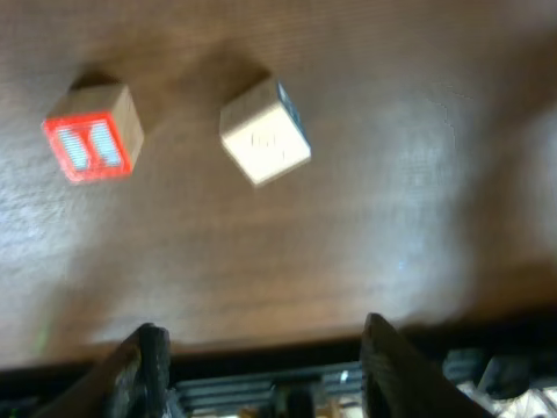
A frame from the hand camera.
State the distance between the gripper fingertips and the block at (262,132).
=> 9.0 cm
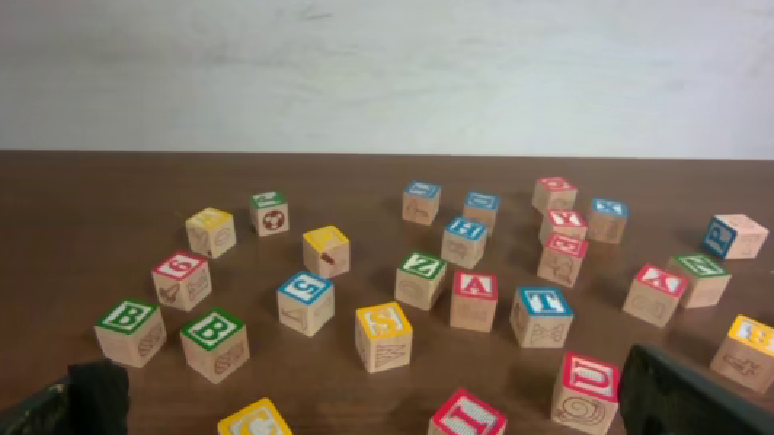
State the distance between the gripper fingertips and the block at (754,352).
=> 32.6 cm
